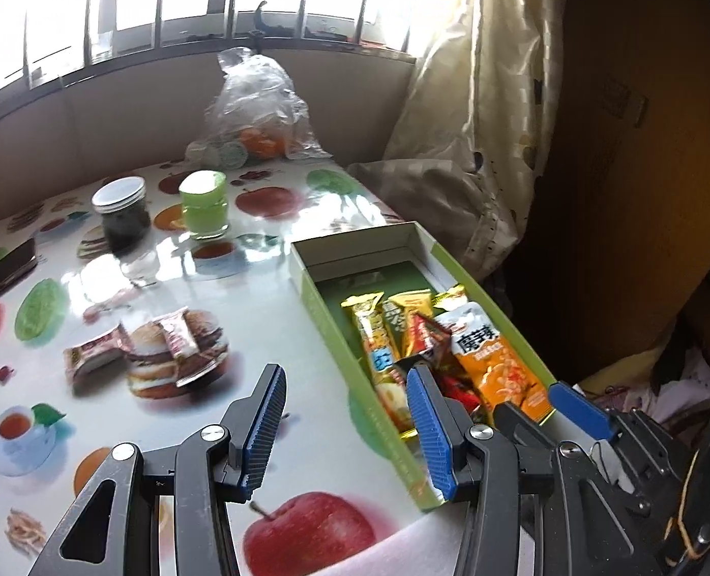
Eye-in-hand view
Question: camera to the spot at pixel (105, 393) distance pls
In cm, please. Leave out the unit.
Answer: 17.8

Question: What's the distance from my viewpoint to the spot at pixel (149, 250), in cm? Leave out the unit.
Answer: 30.0

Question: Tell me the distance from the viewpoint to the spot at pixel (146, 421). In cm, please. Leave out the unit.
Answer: 17.4

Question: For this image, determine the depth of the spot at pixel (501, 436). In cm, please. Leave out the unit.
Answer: 7.2

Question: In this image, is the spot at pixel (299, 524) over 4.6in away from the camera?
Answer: Yes.

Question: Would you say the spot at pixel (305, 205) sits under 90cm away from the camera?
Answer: Yes.

